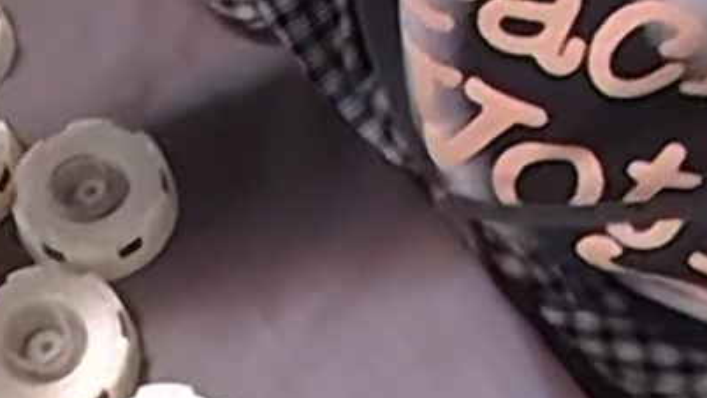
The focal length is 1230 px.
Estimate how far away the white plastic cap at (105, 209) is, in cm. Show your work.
Edges: (12, 201), (179, 201)
True size ≈ 6.5 cm
Apparent size = 179 − 12 = 167 px
Distance from the camera = focal length × true size ÷ apparent size = 1230 × 6.5 ÷ 167 = 47.9 cm
